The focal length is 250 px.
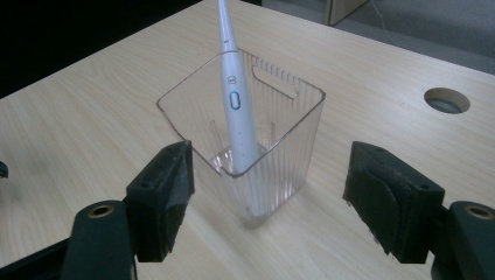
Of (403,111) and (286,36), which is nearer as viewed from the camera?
(403,111)

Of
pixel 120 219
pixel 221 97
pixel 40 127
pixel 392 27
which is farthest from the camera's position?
pixel 392 27

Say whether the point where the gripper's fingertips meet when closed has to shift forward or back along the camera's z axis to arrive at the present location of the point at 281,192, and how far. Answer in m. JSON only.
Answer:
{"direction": "forward", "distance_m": 0.115}

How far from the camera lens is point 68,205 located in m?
0.28

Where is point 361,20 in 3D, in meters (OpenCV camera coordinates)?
(0.746, -0.780, 1.646)

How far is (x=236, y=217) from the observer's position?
0.820 feet

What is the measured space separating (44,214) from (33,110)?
0.22 m

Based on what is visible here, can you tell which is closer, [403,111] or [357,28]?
[403,111]

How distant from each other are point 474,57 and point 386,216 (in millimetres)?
1723

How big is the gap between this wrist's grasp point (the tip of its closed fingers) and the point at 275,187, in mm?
105

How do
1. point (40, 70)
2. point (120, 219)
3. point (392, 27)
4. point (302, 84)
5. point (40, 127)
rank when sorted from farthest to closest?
point (392, 27)
point (40, 70)
point (40, 127)
point (302, 84)
point (120, 219)

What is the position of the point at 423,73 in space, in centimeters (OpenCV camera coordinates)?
(25.2, -9.6, 36.0)

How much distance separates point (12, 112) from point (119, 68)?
0.585 feet

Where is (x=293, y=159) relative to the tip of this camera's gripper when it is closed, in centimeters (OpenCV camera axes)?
(2.8, 0.9, 9.0)

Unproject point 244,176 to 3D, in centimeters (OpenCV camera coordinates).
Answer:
(-0.2, 2.3, 16.1)

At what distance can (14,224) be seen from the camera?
0.900 feet

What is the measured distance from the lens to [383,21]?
5.276 feet

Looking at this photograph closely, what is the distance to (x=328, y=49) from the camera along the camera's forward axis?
42.1 centimetres

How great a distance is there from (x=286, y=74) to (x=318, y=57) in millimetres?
235

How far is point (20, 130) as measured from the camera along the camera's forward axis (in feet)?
1.24

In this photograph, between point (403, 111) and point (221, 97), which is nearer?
point (221, 97)

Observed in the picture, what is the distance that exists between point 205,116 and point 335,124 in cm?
16.3

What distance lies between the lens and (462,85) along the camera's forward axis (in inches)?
13.19

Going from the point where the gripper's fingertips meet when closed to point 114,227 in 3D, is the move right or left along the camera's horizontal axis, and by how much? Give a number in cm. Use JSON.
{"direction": "left", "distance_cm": 3.9}

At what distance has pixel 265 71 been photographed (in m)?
0.22

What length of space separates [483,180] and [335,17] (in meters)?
1.64

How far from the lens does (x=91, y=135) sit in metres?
0.35
